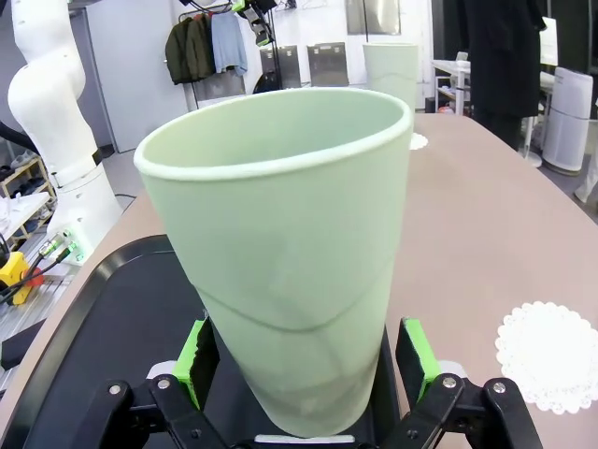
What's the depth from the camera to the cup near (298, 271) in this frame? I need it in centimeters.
8.2
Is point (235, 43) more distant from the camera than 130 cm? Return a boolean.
True
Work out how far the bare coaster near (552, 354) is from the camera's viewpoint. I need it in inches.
7.0
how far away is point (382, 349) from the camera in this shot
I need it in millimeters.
197
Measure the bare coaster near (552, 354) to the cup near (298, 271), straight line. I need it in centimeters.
21.0
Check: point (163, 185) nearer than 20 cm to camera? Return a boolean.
True
